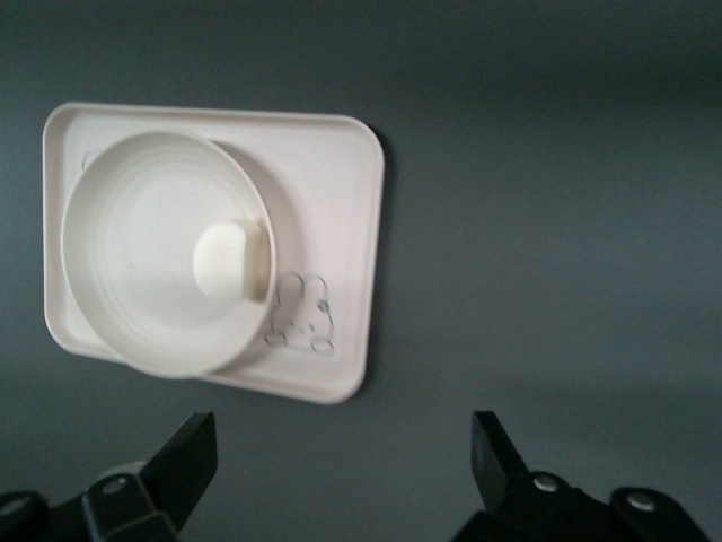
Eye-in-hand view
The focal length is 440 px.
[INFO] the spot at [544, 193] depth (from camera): 0.305 metres
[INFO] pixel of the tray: [340, 182]
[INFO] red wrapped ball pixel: red wrapped ball not found
